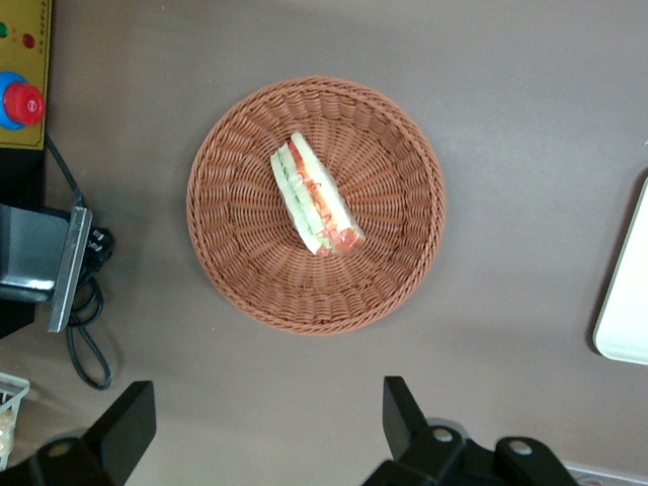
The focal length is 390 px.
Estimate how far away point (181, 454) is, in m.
0.578
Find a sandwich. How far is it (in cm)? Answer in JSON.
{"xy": [315, 197], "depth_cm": 39.3}
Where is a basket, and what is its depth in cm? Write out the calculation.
Pixel: (404, 263)
Opposite edges: (186, 206), (444, 206)
Span in the image = 444 − 186 = 258 px
Actual span ≈ 29.2 cm
Depth = focal length × actual span / span in the image = 390 × 29.2 / 258 = 44.1 cm
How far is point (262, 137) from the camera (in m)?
0.468
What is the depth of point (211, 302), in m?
0.529
